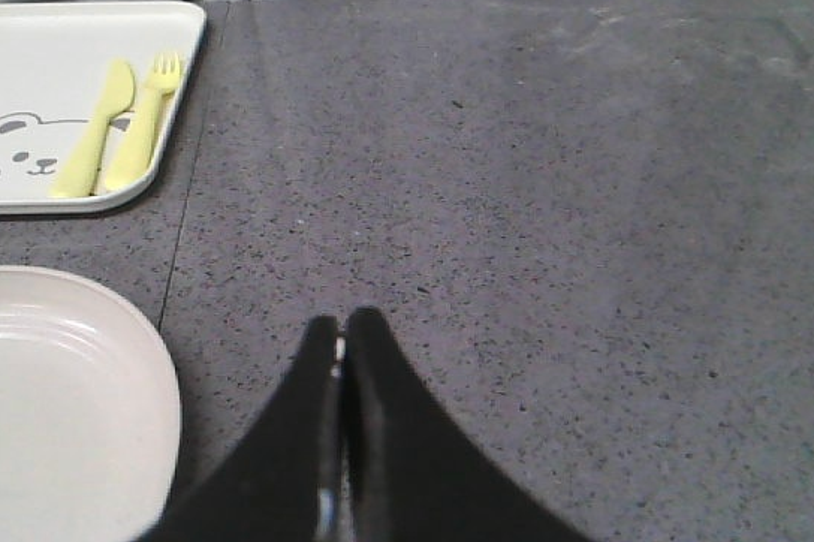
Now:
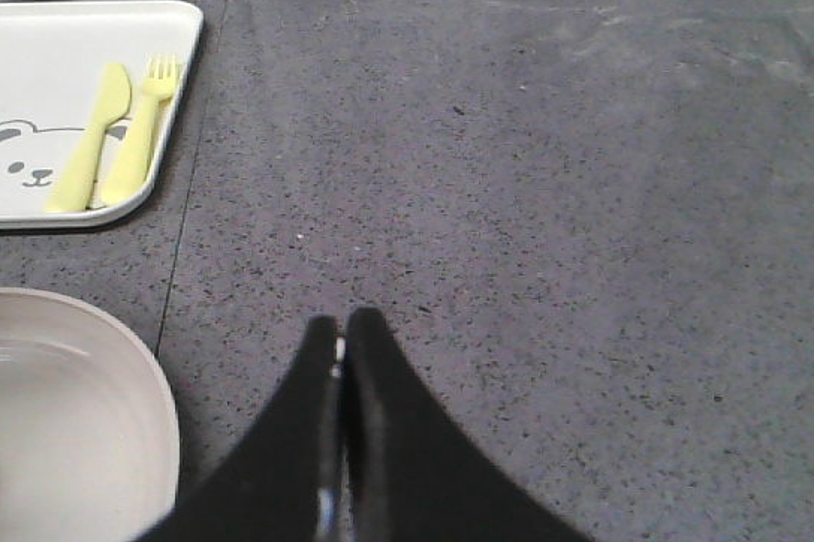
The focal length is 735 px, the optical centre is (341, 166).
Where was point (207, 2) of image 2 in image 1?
[209, 3]
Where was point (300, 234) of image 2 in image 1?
[300, 219]
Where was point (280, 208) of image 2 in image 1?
[281, 195]
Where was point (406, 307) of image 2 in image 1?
[404, 288]
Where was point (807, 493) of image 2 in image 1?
[802, 463]
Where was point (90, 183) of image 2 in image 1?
[93, 171]
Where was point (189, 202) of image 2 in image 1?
[191, 190]
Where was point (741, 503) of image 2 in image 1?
[736, 474]
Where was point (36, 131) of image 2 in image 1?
[41, 122]
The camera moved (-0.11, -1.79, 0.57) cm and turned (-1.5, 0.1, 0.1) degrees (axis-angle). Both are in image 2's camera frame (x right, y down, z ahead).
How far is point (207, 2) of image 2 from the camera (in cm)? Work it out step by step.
Match in image 1: (209, 3)
Lens distortion: small
Corrected for the turn = (209, 3) rotated by (1.5, -0.1, -0.1) degrees = (207, -17)
Shift in y = -17 - 2 = -19 px
Pixels from centre = -17 - 166 = -183 px
Depth = (focal length * move down - pixels from centre * move ahead) / shift = (735 * (-1.79) - (-183) * 0.57) / (-19) = (-1315.65 - (-104.31)) / (-19) = -1211.34 / (-19) = 63.8 cm
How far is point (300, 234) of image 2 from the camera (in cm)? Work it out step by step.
Match in image 1: (300, 219)
Lens distortion: small
Corrected for the turn = (300, 219) rotated by (1.5, -0.1, -0.1) degrees = (299, 200)
Shift in y = 200 - 234 = -34 px
Pixels from centre = 200 - 166 = 34 px
Depth = (focal length * move down - pixels from centre * move ahead) / shift = (735 * (-1.79) - 34 * 0.57) / (-34) = (-1315.65 - 19.38) / (-34) = -1335.03 / (-34) = 39.3 cm
